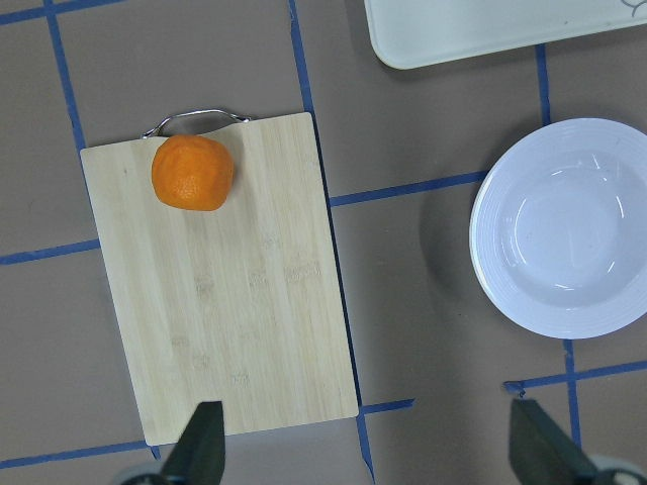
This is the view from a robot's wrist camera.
1. Depth of the spot at pixel 243,28 from the viewer? Answer in centimeters. Number only.
47.0
2. Depth of the spot at pixel 221,60 from the viewer? Answer in centimeters. Number only.
47.5
3. Depth of the spot at pixel 43,360 from the viewer? Answer in centimeters. Number only.
52.0
4. Depth of the spot at pixel 329,47 from the viewer? Answer in centimeters. Number only.
47.2
